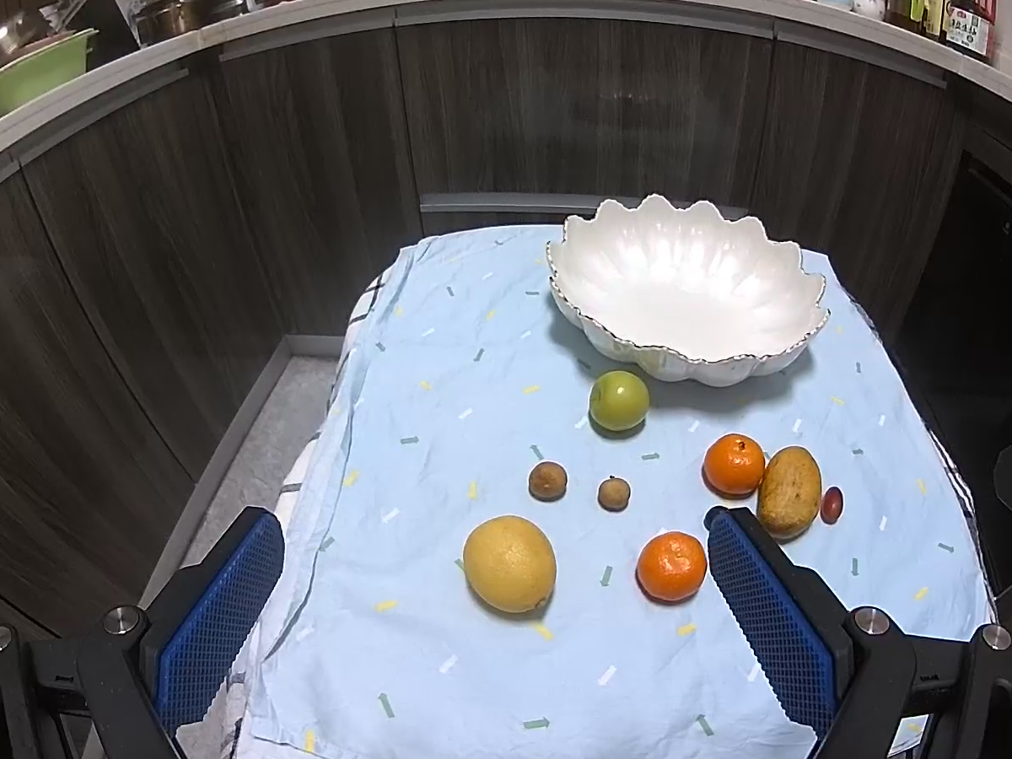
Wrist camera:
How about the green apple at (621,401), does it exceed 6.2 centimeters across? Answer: No.
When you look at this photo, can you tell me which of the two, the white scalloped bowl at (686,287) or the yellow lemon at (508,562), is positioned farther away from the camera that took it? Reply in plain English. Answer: the white scalloped bowl
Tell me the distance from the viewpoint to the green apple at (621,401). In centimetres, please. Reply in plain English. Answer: Around 38.8 centimeters.
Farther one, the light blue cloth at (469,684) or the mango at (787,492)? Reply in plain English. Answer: The mango, by depth.
